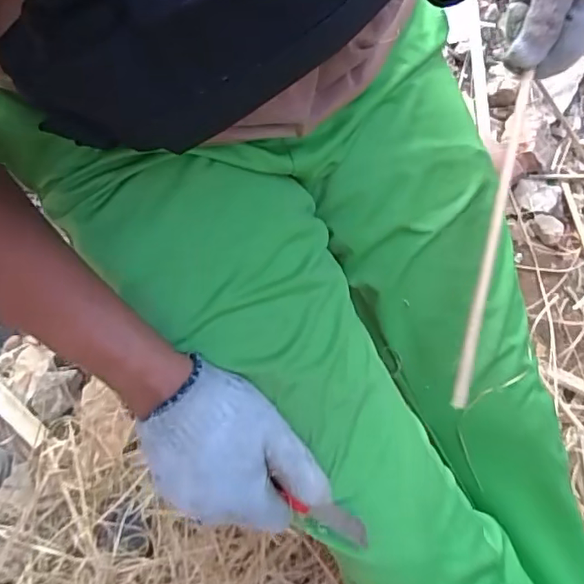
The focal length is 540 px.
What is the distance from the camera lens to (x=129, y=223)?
404 mm

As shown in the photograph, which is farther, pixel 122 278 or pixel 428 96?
pixel 428 96

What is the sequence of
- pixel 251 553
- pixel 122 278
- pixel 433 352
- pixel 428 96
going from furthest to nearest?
pixel 251 553
pixel 433 352
pixel 428 96
pixel 122 278

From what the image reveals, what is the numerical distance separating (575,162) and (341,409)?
24.18 inches

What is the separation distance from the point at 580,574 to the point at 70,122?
61.4 cm

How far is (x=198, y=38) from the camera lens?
0.222 meters

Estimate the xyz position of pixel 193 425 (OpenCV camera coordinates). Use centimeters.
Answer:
(-6.9, 8.6, 39.8)

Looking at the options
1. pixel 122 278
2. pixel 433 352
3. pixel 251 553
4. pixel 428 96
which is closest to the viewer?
pixel 122 278

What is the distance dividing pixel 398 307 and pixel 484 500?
20.7 centimetres

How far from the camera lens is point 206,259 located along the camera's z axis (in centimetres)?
41.0

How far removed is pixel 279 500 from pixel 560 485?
301 millimetres

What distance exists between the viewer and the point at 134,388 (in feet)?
1.259

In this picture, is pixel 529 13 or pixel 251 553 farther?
pixel 251 553

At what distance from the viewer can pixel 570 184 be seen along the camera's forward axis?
803mm

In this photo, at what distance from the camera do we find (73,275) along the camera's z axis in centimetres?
36.6

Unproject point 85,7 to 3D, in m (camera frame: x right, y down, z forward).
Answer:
(-0.077, -0.107, 0.184)

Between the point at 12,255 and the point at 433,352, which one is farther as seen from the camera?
the point at 433,352

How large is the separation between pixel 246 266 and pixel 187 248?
4.7 centimetres

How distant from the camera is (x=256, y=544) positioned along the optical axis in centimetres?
66.1

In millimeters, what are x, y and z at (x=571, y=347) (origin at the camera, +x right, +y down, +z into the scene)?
(395, 67, 784)

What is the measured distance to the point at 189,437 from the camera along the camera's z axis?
0.399 meters

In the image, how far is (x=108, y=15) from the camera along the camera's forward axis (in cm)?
19.2

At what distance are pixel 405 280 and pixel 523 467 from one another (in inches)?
8.39
